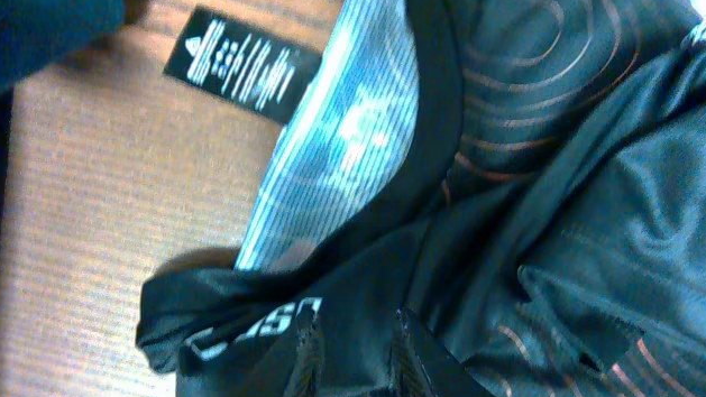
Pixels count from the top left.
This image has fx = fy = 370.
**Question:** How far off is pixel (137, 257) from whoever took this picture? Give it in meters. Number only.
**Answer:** 0.135

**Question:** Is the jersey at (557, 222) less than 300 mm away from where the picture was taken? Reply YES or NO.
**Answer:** YES

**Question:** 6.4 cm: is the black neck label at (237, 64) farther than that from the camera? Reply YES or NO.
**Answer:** YES

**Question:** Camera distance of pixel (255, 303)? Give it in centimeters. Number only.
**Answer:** 12.7

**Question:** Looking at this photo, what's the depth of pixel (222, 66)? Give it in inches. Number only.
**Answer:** 5.4

